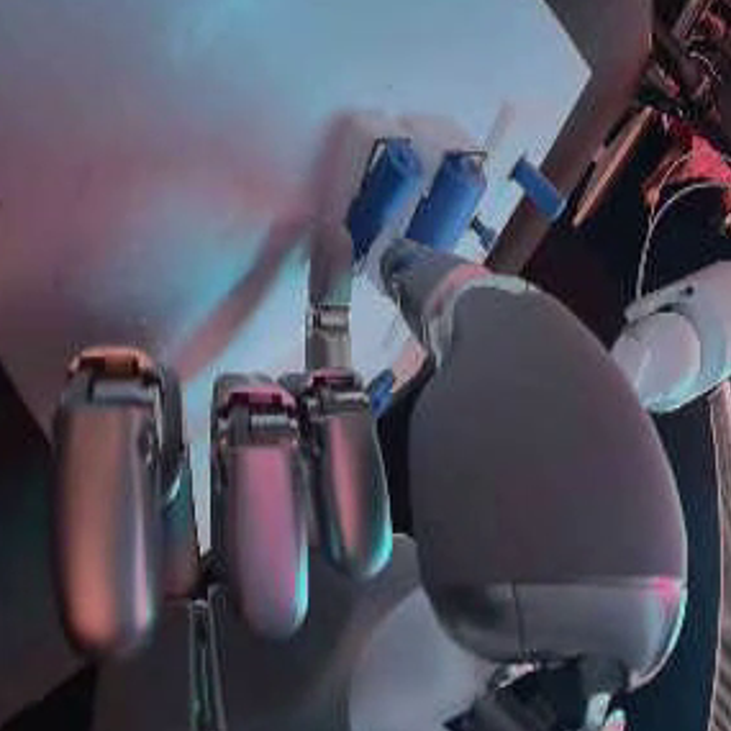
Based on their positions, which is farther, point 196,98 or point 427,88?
point 427,88

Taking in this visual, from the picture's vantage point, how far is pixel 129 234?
75 mm

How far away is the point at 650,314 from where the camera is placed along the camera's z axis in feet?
0.98

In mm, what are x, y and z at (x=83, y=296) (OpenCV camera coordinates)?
(-76, -14, 74)

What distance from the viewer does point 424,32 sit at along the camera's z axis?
9.3 cm

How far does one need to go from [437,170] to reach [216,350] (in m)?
0.10

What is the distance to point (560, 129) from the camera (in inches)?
10.21

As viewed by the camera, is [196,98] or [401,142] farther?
[401,142]

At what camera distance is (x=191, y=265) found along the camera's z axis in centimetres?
9.6

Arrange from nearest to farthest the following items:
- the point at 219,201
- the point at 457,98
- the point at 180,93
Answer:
the point at 180,93, the point at 219,201, the point at 457,98

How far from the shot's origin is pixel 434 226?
0.447 feet

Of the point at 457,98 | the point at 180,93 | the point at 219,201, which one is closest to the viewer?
the point at 180,93

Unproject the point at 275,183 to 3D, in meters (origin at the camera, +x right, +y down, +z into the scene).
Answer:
(-0.028, -0.045, 0.099)

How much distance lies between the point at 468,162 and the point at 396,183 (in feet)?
0.16

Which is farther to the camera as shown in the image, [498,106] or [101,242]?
[498,106]

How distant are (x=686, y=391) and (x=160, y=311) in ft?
1.40

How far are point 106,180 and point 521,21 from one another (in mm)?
173

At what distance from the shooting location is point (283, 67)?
0.07 m

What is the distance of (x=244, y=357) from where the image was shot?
5.79 inches

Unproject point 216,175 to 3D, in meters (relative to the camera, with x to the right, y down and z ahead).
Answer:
(-0.041, -0.040, 0.083)

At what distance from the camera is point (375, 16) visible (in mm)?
79

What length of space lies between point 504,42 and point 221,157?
13.2 cm

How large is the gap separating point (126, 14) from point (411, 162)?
86 mm
